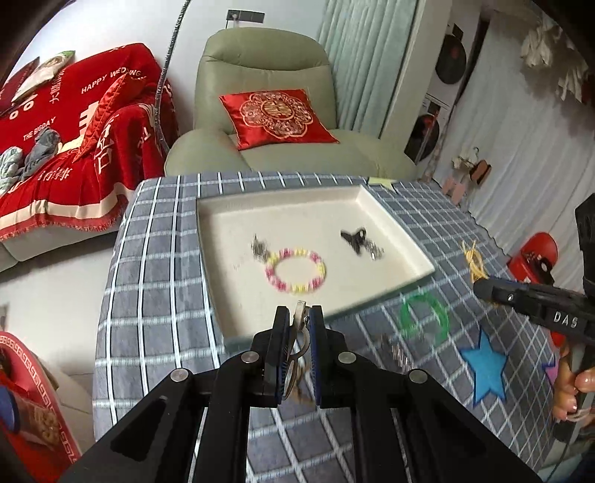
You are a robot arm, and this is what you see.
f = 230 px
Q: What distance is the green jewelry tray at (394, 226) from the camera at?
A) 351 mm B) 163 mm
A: A
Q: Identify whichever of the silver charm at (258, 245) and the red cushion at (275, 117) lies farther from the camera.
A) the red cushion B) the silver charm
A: A
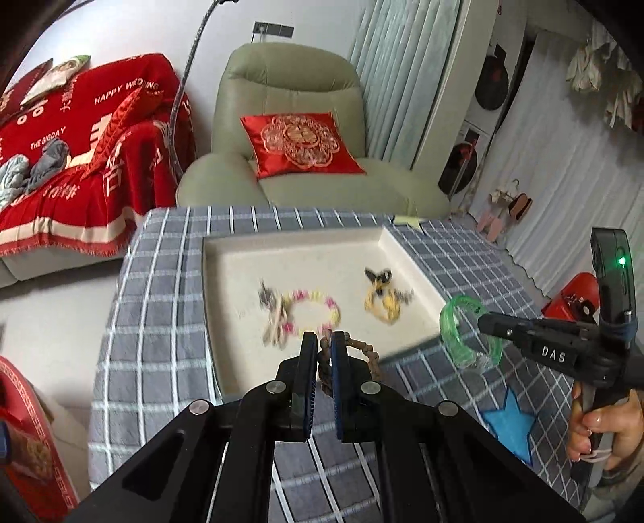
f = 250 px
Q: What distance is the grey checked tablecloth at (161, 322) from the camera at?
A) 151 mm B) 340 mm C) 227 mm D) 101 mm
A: C
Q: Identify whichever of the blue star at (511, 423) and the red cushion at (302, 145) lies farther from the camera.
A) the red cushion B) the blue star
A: A
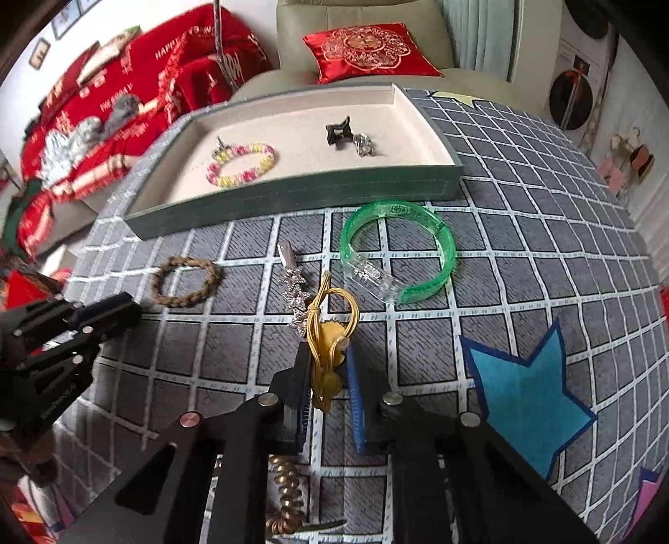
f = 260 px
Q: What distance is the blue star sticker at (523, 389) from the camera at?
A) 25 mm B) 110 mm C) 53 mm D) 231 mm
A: B
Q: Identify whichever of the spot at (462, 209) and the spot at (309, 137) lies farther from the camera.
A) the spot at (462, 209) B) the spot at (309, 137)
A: B
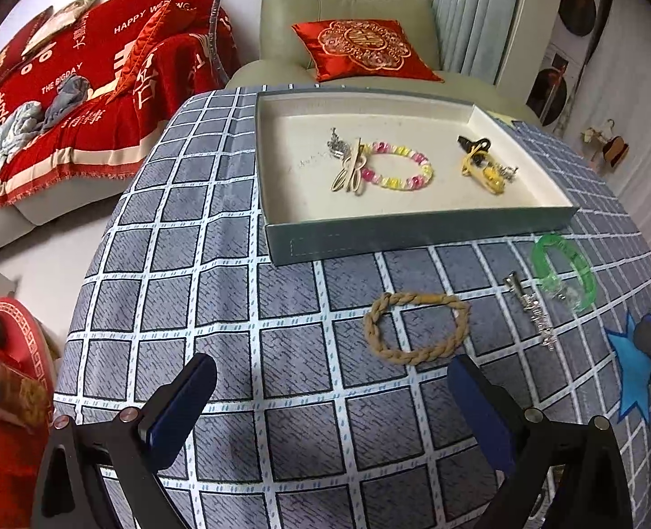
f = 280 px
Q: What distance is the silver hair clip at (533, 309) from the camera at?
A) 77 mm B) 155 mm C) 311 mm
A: B
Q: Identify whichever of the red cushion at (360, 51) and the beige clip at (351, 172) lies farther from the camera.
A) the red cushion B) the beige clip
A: A
